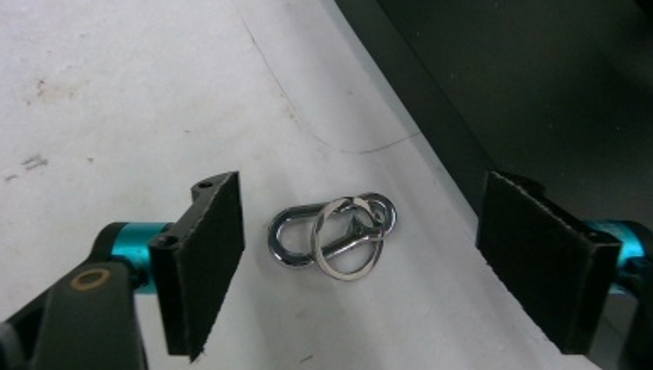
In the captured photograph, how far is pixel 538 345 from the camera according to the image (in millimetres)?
136

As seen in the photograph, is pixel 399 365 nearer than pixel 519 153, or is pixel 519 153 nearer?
pixel 399 365

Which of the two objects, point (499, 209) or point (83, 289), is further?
point (499, 209)

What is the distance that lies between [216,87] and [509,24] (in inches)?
5.47

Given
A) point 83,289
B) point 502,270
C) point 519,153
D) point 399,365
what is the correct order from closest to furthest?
point 83,289 < point 502,270 < point 399,365 < point 519,153

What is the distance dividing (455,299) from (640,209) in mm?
89

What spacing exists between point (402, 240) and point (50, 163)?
0.14 metres

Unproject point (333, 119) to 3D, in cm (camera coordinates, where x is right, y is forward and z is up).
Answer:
(0.3, 15.5, 2.7)

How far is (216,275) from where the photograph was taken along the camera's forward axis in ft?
0.28

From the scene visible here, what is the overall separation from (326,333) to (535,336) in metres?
0.08

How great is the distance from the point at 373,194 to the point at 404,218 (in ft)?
0.06

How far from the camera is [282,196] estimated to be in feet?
0.47

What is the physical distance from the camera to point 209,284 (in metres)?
0.08

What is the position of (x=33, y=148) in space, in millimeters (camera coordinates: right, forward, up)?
(-116, 143, 14)

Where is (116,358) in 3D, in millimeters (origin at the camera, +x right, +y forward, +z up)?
(-27, 48, -23)

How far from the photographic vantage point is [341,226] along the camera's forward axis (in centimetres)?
13.9

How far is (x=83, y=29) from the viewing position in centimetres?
15.8

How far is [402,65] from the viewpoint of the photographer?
5.63 inches

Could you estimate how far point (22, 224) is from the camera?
13.5cm

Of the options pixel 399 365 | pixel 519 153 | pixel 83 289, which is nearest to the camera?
pixel 83 289

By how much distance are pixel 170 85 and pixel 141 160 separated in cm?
3.4

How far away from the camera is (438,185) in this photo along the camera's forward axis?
5.92 inches

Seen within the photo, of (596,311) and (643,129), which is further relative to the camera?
(643,129)
